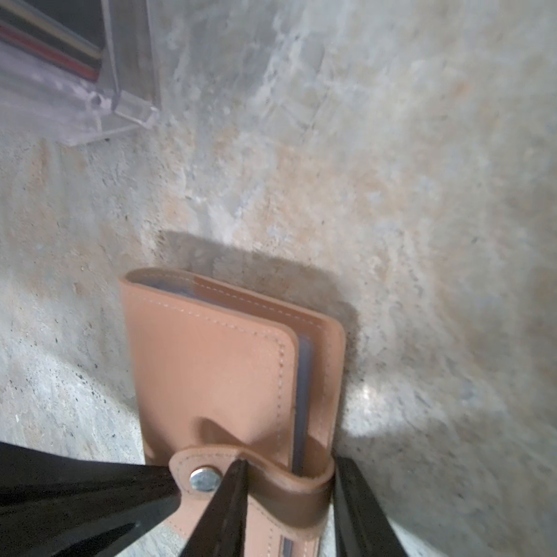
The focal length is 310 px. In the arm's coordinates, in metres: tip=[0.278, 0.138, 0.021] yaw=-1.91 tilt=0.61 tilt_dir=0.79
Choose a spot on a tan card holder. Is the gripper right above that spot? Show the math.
Tan card holder: pixel (224, 346)
Going straight down, the gripper lands at: (288, 478)
Error right in the image ≈ -0.021 m
Error up in the image ≈ 0.036 m
Image right, in the arm's axes = (cos(yaw), sin(yaw)) = (cos(-1.91), sin(-1.91)) = (-0.333, -0.943)
Image up, in the arm's axes = (-sin(yaw), cos(yaw)) = (0.943, -0.333)
Move = error right · image right + error up · image up = -0.021 · (-0.333, -0.943) + 0.036 · (0.943, -0.333) = (0.041, 0.008) m
New position = tip + move = (0.278, 0.138) + (0.041, 0.008) = (0.319, 0.146) m
Distance to move = √(0.041² + 0.008²) = 0.042 m
Lined up (within 0.02 m)? 0.042 ≥ 0.02, so no
